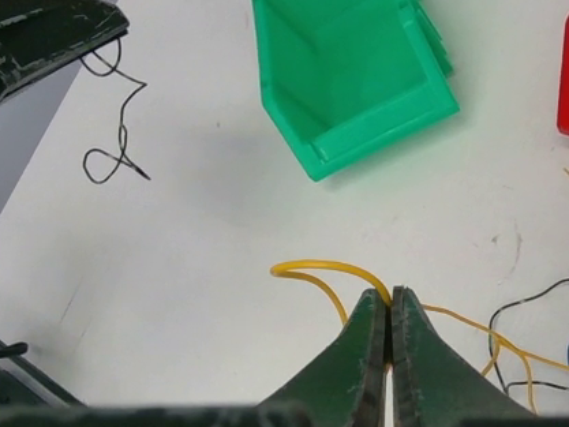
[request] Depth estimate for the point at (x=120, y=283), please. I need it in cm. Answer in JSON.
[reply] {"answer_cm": 57.4}
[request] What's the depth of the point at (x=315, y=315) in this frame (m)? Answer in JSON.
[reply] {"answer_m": 0.424}
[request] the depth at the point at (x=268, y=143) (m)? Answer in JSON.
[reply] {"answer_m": 0.525}
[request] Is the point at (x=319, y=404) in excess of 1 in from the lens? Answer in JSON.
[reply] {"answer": true}
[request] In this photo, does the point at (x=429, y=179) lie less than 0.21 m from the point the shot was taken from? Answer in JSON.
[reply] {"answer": false}
